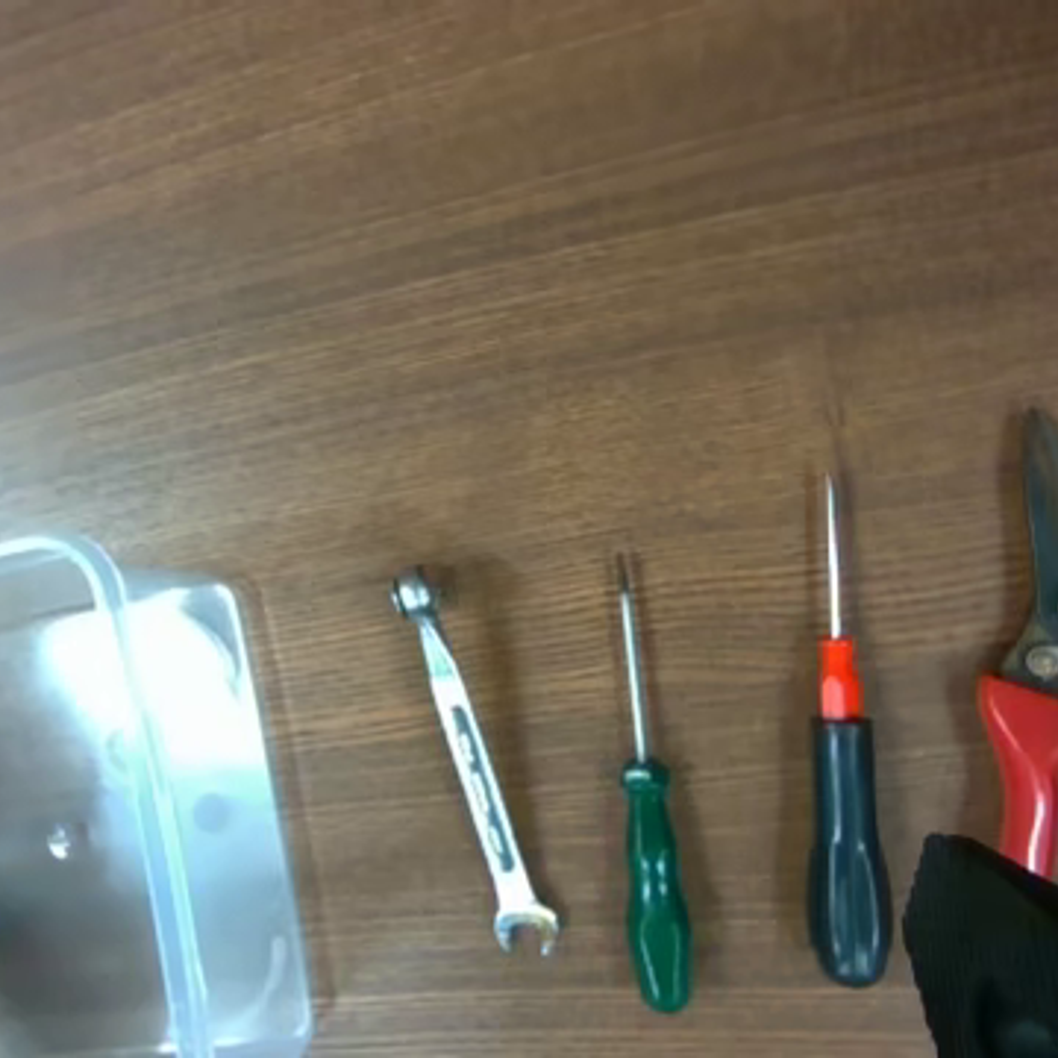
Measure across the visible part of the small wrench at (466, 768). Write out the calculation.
Physical span ≈ 11.7 cm
Edges: (396, 583), (526, 927)
Apparent span = √((526 − 396)² + (927 − 583)²) = 368 px
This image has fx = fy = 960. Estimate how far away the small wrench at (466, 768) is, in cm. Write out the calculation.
Distance = focal length × physical span / apparent span = 960 × 11.7 / 368 = 30.5 cm
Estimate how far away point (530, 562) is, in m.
0.313
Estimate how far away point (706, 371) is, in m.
0.304
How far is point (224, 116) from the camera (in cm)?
34.8
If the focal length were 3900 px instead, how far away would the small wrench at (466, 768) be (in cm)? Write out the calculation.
Distance = focal length × physical span / apparent span = 3900 × 11.7 / 368 = 124.0 cm
